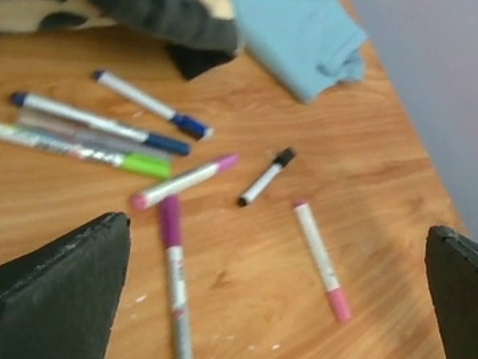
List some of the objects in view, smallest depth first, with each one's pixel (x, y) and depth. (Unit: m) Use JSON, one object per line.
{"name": "blue marker", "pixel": [22, 99], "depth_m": 0.347}
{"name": "pink marker", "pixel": [146, 198], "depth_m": 0.381}
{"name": "blue marker", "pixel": [185, 123], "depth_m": 0.446}
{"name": "pink marker", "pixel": [338, 302], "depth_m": 0.490}
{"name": "black marker", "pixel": [288, 154], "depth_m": 0.531}

